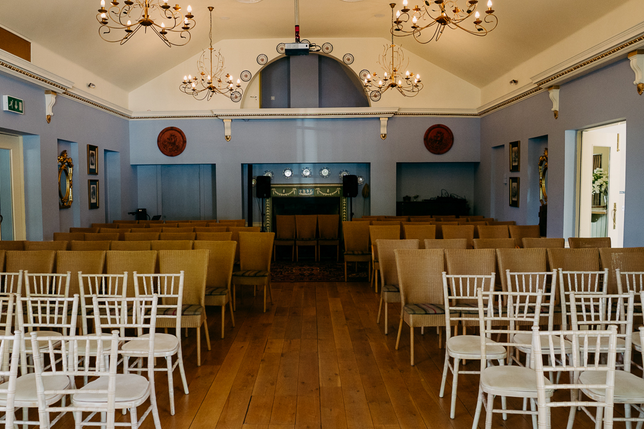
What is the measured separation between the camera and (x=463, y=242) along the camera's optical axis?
6316 mm

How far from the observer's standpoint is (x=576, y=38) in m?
7.93

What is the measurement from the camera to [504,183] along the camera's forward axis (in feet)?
36.3

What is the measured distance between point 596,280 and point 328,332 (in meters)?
2.65

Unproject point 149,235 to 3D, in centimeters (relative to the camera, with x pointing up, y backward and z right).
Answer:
(-29, -717, -233)

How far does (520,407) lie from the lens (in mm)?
3950

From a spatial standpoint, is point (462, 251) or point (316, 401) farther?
point (462, 251)

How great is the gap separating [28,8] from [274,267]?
603 centimetres

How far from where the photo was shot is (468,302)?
5.03 metres

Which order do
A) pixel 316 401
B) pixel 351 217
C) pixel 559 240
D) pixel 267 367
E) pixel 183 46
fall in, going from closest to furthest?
pixel 316 401 → pixel 267 367 → pixel 559 240 → pixel 183 46 → pixel 351 217

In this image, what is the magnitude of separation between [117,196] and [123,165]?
0.73m

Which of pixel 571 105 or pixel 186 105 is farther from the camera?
pixel 186 105

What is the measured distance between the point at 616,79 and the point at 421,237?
3274 millimetres

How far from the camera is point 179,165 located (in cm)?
1295

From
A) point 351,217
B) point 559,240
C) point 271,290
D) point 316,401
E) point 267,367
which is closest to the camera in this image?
point 316,401

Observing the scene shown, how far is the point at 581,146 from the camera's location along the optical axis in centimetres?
845

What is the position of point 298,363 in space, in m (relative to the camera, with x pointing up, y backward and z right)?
(-1.34, -4.83, -0.22)

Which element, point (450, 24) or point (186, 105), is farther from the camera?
point (186, 105)

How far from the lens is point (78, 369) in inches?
121

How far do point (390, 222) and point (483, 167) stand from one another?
164 inches

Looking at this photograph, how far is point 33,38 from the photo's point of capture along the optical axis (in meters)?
7.81

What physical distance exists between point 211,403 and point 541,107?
7711mm

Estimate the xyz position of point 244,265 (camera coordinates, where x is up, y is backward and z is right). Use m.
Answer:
(-0.69, -7.15, -1.04)
